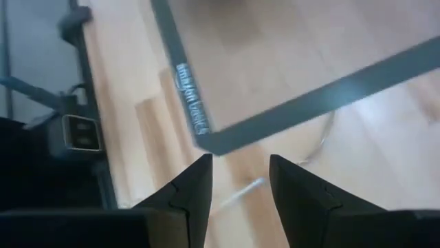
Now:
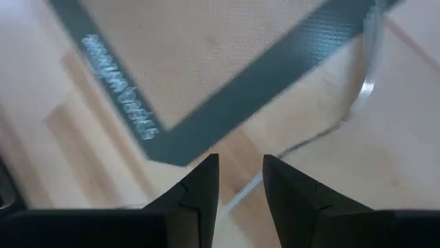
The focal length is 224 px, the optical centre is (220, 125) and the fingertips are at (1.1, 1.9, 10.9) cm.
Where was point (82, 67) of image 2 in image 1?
[171, 80]
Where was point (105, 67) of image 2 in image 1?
[186, 85]
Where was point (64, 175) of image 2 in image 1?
[137, 141]
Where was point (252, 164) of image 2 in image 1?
[261, 166]
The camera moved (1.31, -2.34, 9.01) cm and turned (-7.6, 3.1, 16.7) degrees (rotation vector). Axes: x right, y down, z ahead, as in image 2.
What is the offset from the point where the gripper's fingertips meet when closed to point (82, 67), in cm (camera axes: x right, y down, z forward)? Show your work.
Same point in image 1: (171, 80)
Lens distortion: small
Without the rotation = (171, 80) rotated by (7.6, -3.1, -16.7) degrees = (141, 66)
Parallax in x = 141 − 82 = 59 px
Pixels from centre = 141 − 220 = -79 px
Depth = (focal length × move right − pixels from centre × move ahead) ÷ parallax = (224 × 1.31 − (-79) × 9.01) ÷ 59 = (293.44 − (-711.79)) ÷ 59 = 1005.23 ÷ 59 = 17.0 cm
Right of the camera = (x − centre x) × depth ÷ focal length = (82 − 220) × 17.0 ÷ 224 = -10.5 cm
Down from the camera = (y − centre y) × depth ÷ focal length = (67 − 125) × 17.0 ÷ 224 = -4.4 cm
Offset = (right, down, depth) − fingertips = (-10.5, -4.4, 17.0) − (1.1, 1.9, 10.9) = (-11.6, -6.3, 6.1) cm
Would closing now pinch that exact spot? no
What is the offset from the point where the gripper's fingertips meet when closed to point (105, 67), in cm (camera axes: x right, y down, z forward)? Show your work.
Same point in image 1: (186, 85)
Lens distortion: small
Without the rotation = (186, 85) rotated by (7.6, -3.1, -16.7) degrees = (157, 67)
Parallax in x = 157 − 105 = 52 px
Pixels from centre = 157 − 220 = -63 px
Depth = (focal length × move right − pixels from centre × move ahead) ÷ parallax = (224 × 1.31 − (-63) × 9.01) ÷ 52 = (293.44 − (-567.63)) ÷ 52 = 861.07 ÷ 52 = 16.6 cm
Right of the camera = (x − centre x) × depth ÷ focal length = (105 − 220) × 16.6 ÷ 224 = -8.5 cm
Down from the camera = (y − centre y) × depth ÷ focal length = (67 − 125) × 16.6 ÷ 224 = -4.3 cm
Offset = (right, down, depth) − fingertips = (-8.5, -4.3, 16.6) − (1.1, 1.9, 10.9) = (-9.6, -6.2, 5.7) cm
Would closing now pinch that exact spot? no
